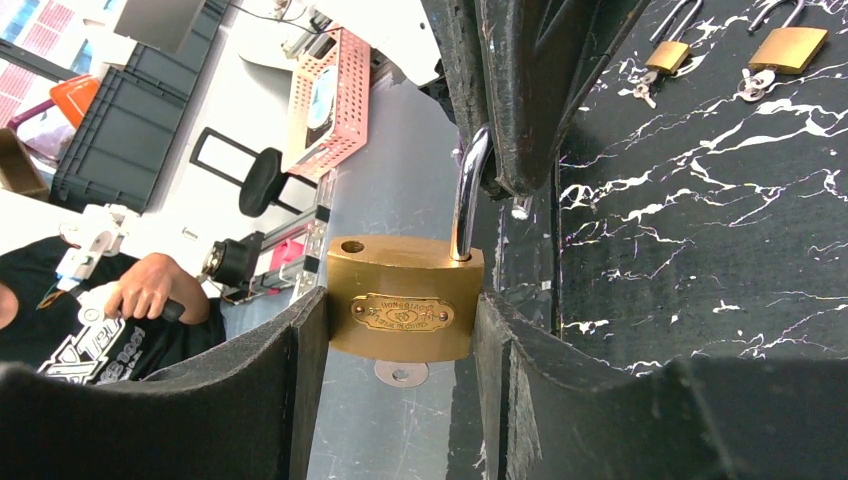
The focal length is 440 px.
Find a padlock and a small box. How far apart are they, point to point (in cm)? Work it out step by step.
Padlock: at (404, 280), depth ≈ 12.9 cm
Small box: at (22, 180), depth ≈ 170.2 cm
Difference across the image ≈ 161.3 cm
Depth difference = 170.2 − 12.9 = 157.3 cm
Distance = √(difference across the image² + depth difference²) = √(161.3² + 157.3²) = 225.3 cm
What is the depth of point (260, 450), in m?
0.083
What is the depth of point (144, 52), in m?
2.059
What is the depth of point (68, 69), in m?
2.082
